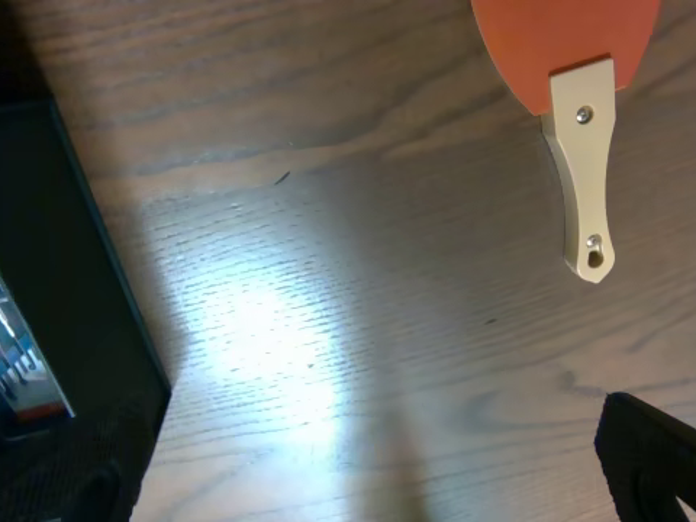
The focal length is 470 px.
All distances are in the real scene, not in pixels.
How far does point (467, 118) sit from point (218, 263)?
15.9cm

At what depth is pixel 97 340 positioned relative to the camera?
230 mm

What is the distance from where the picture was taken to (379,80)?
0.777 ft

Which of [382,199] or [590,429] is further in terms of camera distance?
[590,429]

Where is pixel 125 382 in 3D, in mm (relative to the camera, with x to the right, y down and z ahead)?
(-115, 63, 249)

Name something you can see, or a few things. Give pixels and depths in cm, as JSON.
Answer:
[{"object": "box wall", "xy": [41, 276], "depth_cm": 19.6}, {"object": "pale wooden handle", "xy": [585, 189], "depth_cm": 25.6}]

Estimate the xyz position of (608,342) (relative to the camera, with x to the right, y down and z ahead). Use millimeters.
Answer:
(185, 58, 324)

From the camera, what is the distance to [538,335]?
0.314m

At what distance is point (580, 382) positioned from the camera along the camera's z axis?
13.23 inches

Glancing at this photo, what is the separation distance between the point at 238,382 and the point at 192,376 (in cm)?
2.9

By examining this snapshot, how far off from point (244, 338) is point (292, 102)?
0.143 metres

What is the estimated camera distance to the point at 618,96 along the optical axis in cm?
25.2

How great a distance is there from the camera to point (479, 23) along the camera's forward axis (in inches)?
8.62

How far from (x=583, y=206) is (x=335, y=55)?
15.9cm

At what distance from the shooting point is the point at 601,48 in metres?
0.226

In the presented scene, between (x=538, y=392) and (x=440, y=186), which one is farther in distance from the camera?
(x=538, y=392)

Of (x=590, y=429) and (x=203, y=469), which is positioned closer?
(x=203, y=469)

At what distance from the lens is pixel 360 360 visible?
1.010 feet
